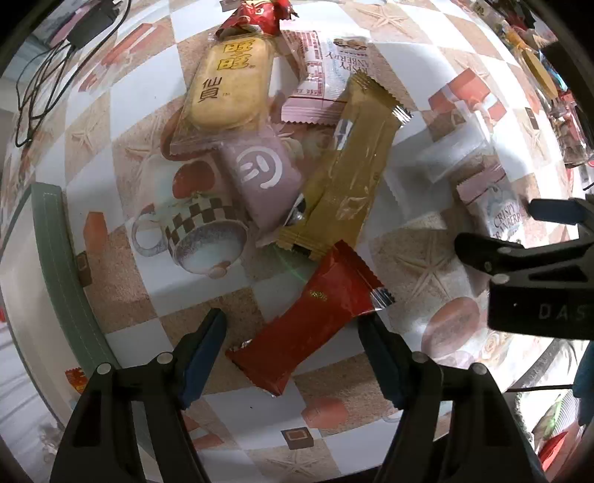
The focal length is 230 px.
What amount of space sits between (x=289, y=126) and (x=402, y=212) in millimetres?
69

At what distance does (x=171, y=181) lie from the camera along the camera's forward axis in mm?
101

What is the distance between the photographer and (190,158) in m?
0.100

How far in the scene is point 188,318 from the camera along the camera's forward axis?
10.8 cm

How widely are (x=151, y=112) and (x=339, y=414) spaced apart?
0.705ft

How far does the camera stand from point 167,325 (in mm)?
109

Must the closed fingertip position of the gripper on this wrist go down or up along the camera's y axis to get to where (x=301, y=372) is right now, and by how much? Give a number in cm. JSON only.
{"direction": "down", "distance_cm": 2.9}

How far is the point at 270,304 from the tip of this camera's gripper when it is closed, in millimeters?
28

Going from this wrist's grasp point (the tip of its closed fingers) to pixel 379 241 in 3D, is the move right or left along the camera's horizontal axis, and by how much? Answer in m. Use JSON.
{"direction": "right", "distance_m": 0.042}

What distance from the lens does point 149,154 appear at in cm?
10.0

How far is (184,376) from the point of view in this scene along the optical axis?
0.063 m

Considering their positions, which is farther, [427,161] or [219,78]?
[427,161]

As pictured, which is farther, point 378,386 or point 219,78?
point 378,386

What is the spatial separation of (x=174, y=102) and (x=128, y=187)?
0.181 feet

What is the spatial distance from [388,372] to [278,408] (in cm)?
7.7

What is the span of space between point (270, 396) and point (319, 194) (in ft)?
0.362

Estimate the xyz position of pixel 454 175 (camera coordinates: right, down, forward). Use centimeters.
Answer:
(9.1, -4.4, 9.9)

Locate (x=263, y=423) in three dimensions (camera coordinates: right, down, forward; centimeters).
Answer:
(-1.8, 10.7, 11.5)

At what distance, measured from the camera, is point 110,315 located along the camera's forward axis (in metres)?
0.110

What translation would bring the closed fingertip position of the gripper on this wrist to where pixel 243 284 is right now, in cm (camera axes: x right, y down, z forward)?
(-2.3, -2.0, -2.4)

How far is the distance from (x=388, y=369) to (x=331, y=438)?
9.4 centimetres

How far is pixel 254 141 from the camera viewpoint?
0.089m

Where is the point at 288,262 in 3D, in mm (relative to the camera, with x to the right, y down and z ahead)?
(-2, 4, 105)

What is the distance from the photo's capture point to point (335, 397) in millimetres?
112
